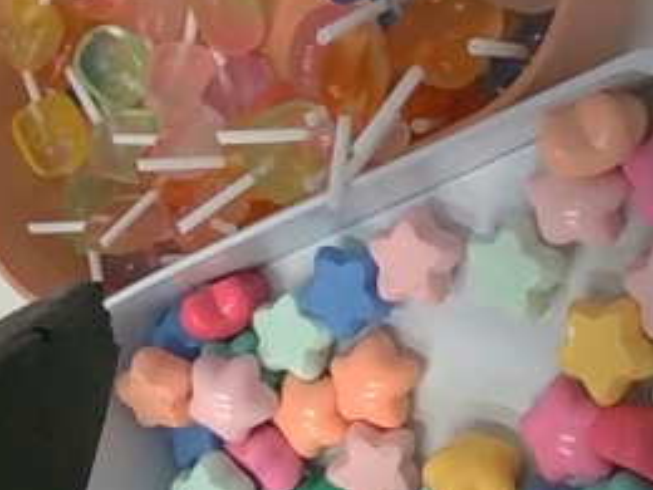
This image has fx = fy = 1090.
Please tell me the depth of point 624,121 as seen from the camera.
Roughly 215 mm.
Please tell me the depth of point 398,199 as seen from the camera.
Roughly 238 mm.
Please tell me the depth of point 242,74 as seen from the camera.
Roughly 284 mm.
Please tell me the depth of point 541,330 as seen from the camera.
Roughly 251 mm.
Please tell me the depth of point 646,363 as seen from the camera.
Roughly 228 mm.
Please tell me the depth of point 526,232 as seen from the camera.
Roughly 241 mm.
